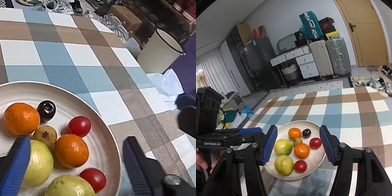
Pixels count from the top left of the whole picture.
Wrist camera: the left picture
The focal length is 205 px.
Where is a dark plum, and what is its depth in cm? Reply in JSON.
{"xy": [47, 110], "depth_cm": 30.8}
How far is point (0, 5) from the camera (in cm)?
137.1
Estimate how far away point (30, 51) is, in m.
0.435
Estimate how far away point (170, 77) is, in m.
1.595
